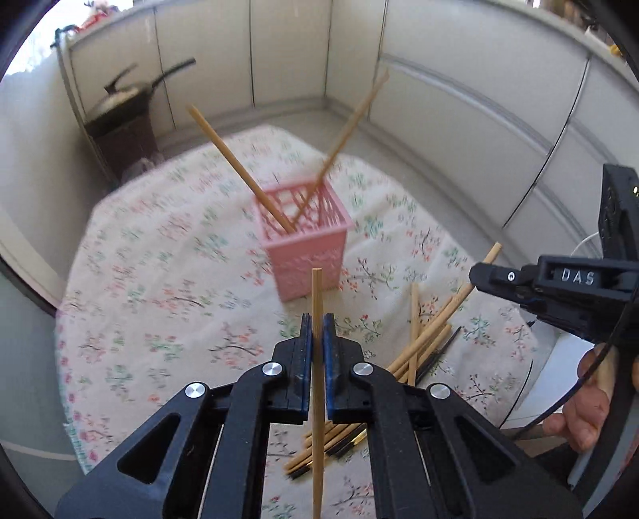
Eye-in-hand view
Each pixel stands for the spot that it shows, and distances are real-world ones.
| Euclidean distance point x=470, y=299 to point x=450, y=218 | 57.6 cm. |
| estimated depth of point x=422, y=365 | 22.8 cm. |
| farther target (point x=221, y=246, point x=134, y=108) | Point x=134, y=108. |
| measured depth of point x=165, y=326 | 23.6 cm. |
